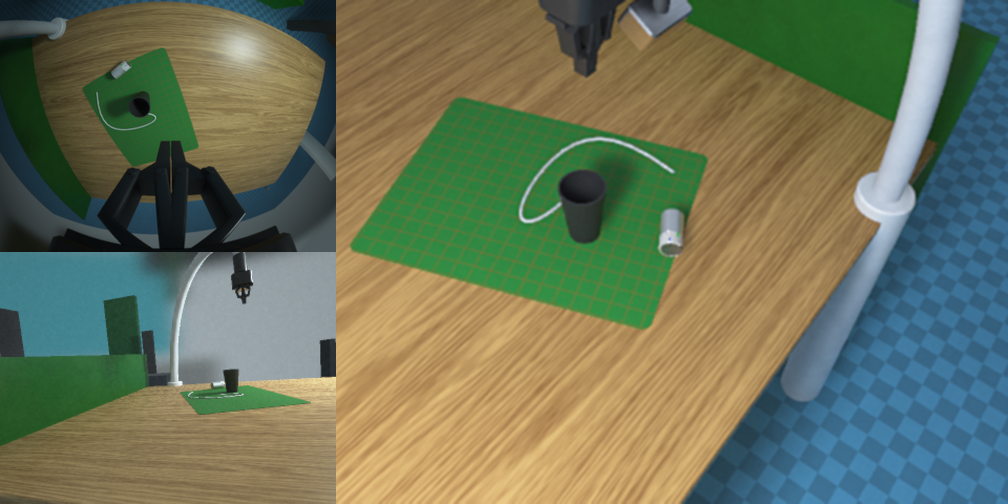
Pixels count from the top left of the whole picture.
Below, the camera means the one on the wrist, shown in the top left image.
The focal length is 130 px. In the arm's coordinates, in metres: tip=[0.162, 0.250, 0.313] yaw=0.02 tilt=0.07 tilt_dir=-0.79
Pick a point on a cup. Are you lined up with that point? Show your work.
Cup: at (140, 105)
Going straight down, the gripper lands at: (163, 73)
Gap right in the image ~ -0.084 m
Gap up in the image ~ -0.098 m
Image right, in the arm's axes = (cos(yaw), sin(yaw)) = (cos(0.02), sin(0.02)) = (1.000, 0.020)
Image up, in the arm's axes = (-sin(yaw), cos(yaw)) = (-0.020, 1.000)
Move = gap right * image right + gap up * image up = -0.084 * (1.000, 0.020) + (-0.098) * (-0.020, 1.000) = (-0.082, -0.100) m
New position = tip + move = (0.162, 0.250) + (-0.082, -0.100) = (0.080, 0.150) m
Distance to move = sqrt((-0.082)**2 + (-0.100)**2) = 0.129 m
Lined up (within 0.02 m)? 0.129 >= 0.02, so no
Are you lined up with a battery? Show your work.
Battery: at (121, 69)
Going straight down, the gripper lands at: (163, 73)
Gap right in the image ~ -0.133 m
Gap up in the image ~ 0.031 m
Image right, in the arm's axes = (cos(yaw), sin(yaw)) = (cos(0.02), sin(0.02)) = (1.000, 0.020)
Image up, in the arm's axes = (-sin(yaw), cos(yaw)) = (-0.020, 1.000)
Move = gap right * image right + gap up * image up = -0.133 * (1.000, 0.020) + 0.031 * (-0.020, 1.000) = (-0.134, 0.028) m
New position = tip + move = (0.162, 0.250) + (-0.134, 0.028) = (0.028, 0.278) m
Distance to move = sqrt((-0.134)**2 + 0.028**2) = 0.137 m
Lined up (within 0.02 m)? 0.137 >= 0.02, so no
